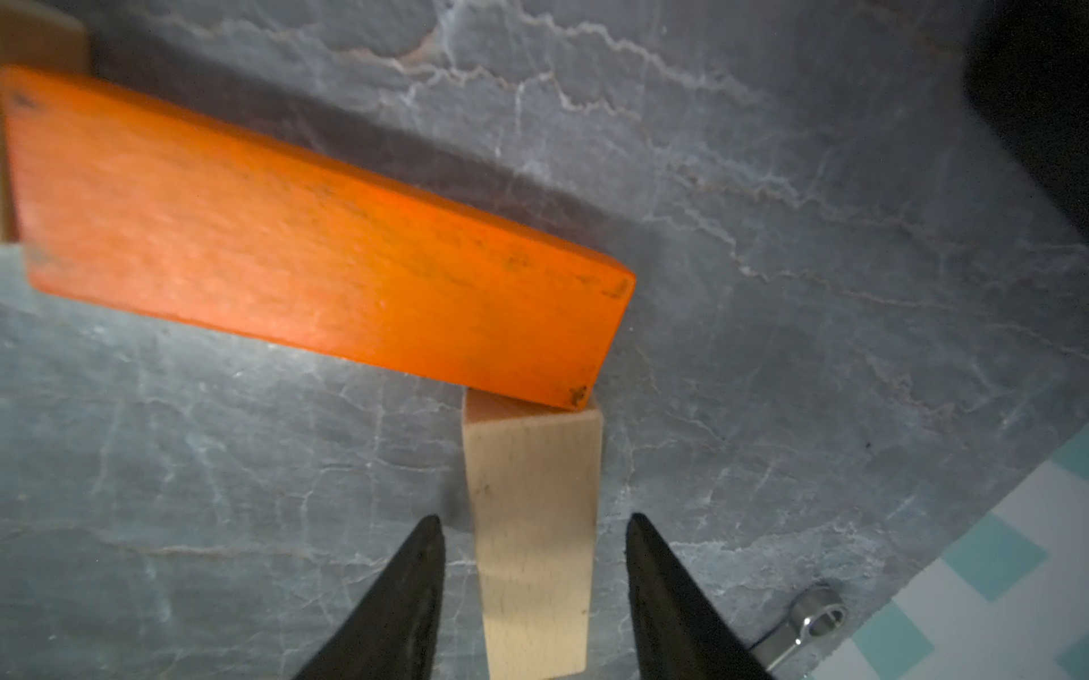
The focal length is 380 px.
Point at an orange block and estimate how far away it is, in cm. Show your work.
Location: (187, 220)
Endpoints: (277, 342), (322, 157)
Size in pixels = √((322 − 277)² + (342 − 157)²) = 190 px
True size ≈ 3.0 cm
Depth = focal length × true size / size in pixels = 380 × 3.0 / 190 = 6.0 cm
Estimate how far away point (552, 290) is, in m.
0.069
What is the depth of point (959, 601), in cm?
16.2
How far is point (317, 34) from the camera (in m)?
0.060
